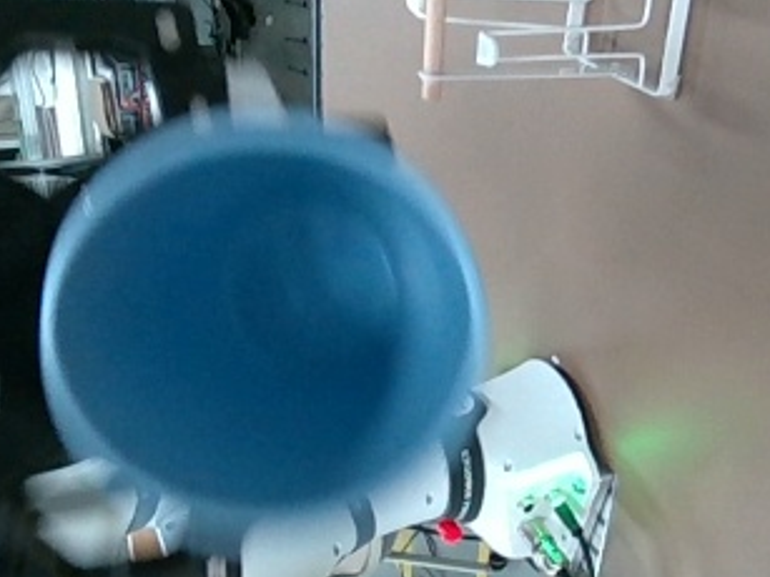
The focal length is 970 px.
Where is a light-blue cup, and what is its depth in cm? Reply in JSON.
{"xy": [267, 319], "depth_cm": 19.0}
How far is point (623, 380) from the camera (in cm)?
88.8
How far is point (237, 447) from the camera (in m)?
0.18
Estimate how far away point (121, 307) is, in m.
0.17
